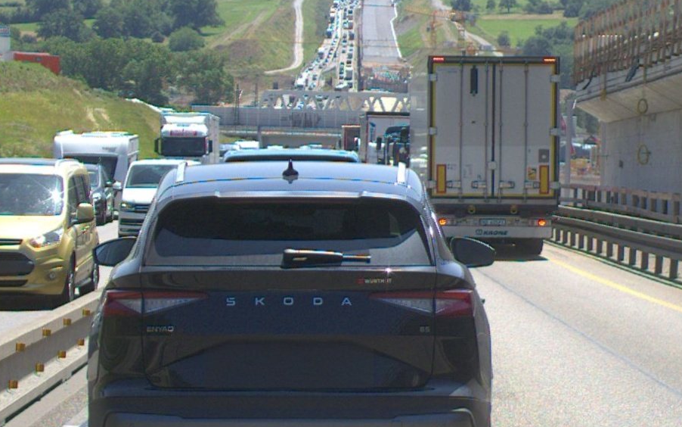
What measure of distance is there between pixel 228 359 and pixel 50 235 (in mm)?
20484

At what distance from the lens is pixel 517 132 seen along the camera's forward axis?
50780 millimetres

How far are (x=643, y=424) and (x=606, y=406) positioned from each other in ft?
4.04

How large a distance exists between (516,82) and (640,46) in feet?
80.2

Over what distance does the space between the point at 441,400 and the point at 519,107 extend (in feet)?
132

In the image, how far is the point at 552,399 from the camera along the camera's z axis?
18.2 meters

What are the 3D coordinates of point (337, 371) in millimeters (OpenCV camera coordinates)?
(-15, 651, 10793)

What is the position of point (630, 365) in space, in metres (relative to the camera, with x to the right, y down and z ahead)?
(2.40, 1.25, 21.46)

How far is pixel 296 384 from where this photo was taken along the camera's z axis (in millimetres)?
10655

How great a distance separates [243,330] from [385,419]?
691mm

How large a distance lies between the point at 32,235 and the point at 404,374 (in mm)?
20737

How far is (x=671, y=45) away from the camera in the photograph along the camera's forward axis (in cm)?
6666

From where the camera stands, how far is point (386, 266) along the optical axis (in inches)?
421

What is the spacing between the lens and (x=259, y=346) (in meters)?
10.7

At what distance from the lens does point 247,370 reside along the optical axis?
10.8 metres

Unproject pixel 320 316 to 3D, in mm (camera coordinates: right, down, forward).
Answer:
(-86, 423, 10648)

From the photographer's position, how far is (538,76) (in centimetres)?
5078

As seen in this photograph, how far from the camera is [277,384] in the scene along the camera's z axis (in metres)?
10.6
